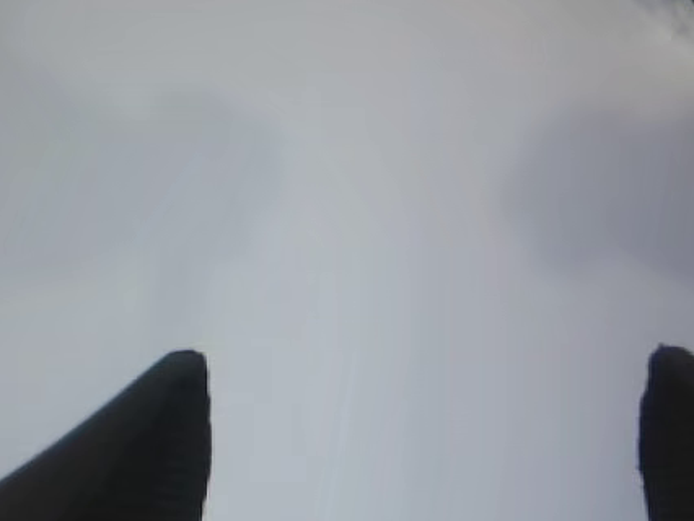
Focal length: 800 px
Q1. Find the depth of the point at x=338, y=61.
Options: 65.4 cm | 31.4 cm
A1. 31.4 cm

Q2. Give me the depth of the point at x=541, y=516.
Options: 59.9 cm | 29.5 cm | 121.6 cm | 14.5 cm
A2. 29.5 cm

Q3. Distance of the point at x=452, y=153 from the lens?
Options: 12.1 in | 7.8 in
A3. 12.1 in

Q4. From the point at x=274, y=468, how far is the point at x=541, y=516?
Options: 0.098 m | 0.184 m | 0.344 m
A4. 0.098 m

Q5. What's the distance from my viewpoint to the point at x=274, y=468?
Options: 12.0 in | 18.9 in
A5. 12.0 in

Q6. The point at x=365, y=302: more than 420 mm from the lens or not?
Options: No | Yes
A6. No

